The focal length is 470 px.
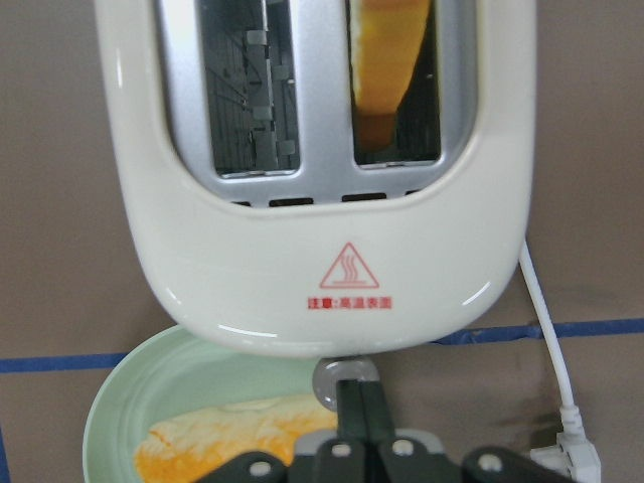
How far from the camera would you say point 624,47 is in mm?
284

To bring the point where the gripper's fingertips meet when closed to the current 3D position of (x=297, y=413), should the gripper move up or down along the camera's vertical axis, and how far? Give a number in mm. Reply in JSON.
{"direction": "down", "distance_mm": 46}

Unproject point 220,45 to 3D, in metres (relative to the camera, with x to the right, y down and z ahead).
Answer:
(-0.037, -0.066, 0.160)

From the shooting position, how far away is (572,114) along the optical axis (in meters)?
0.290

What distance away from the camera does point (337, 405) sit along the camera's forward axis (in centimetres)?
14.3

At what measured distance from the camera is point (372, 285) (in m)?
0.140

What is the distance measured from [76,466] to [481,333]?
293mm

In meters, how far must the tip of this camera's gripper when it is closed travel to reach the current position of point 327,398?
0.015

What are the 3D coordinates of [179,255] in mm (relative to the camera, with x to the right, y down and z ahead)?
(-45, 5, 141)

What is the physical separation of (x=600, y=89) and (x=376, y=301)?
241mm

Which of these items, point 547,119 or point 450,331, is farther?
point 547,119

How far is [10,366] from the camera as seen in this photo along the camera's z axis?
313 mm

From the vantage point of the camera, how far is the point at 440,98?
0.137 metres

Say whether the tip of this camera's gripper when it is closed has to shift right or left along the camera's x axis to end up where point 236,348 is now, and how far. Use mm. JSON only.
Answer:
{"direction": "left", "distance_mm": 40}

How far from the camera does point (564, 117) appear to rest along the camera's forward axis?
0.952ft

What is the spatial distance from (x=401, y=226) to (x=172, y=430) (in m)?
0.222

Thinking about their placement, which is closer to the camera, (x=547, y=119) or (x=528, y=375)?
(x=547, y=119)

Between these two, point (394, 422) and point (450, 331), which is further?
point (394, 422)

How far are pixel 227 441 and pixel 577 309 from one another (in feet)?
0.776

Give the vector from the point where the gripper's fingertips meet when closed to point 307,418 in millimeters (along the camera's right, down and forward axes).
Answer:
(-23, 48, 120)

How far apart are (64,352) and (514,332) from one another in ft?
0.987

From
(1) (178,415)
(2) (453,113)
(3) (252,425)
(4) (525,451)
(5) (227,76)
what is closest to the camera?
(2) (453,113)

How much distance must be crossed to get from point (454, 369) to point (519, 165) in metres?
0.208

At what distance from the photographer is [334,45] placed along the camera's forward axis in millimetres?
134

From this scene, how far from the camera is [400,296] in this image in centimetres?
14.0

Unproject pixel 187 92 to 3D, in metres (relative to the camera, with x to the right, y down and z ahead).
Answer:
(-0.041, -0.043, 0.137)

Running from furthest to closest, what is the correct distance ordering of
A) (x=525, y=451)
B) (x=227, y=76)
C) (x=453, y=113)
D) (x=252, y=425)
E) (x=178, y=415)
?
(x=525, y=451) → (x=178, y=415) → (x=252, y=425) → (x=227, y=76) → (x=453, y=113)
